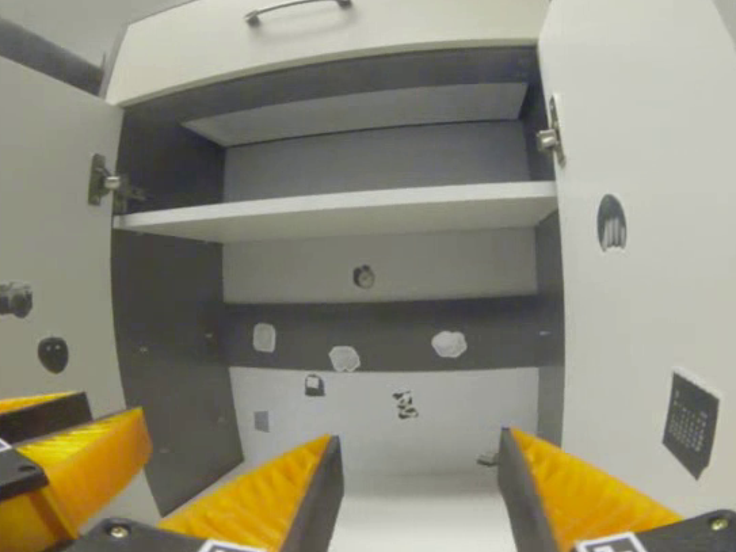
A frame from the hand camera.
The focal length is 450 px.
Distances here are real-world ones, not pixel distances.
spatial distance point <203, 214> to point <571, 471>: 36.4 centimetres
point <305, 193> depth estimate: 56.2 centimetres
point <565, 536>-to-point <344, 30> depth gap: 25.1 centimetres
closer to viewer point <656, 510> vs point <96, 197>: Point <656, 510>
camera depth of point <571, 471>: 10.5 centimetres
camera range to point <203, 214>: 37.5 centimetres
